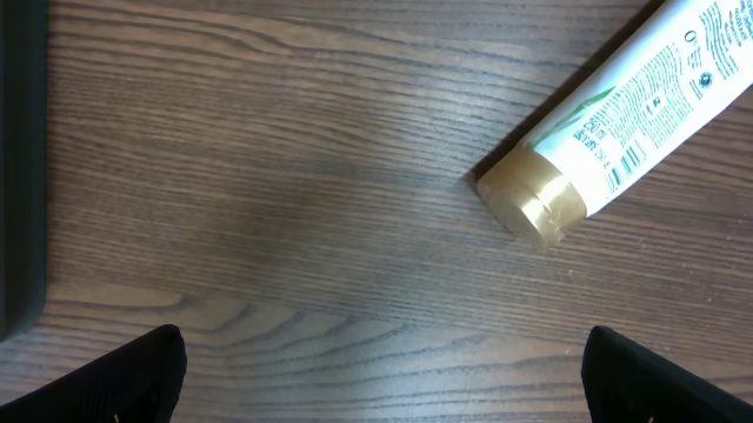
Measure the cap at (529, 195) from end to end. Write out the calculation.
Real span: about 4.5 cm
Endpoints: (500, 162), (564, 234)
Apparent span = sqrt((564 - 500)^2 + (234 - 162)^2) = 96 px
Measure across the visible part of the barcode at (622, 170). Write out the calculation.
Real span: about 2.4 cm
Endpoints: (609, 189), (640, 148)
Apparent span = sqrt((640 - 609)^2 + (189 - 148)^2) = 51 px
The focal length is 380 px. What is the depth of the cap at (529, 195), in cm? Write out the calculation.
Depth = focal length * real span / apparent span = 380 * 4.5 / 96 = 17.8 cm
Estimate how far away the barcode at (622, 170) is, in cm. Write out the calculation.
Depth = focal length * real span / apparent span = 380 * 2.4 / 51 = 17.9 cm
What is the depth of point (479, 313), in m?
0.229
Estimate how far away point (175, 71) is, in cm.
21.1
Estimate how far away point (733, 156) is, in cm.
21.0
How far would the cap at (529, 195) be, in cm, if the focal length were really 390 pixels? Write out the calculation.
Depth = focal length * real span / apparent span = 390 * 4.5 / 96 = 18.3 cm
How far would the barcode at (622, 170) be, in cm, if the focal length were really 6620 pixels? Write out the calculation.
Depth = focal length * real span / apparent span = 6620 * 2.4 / 51 = 311.5 cm
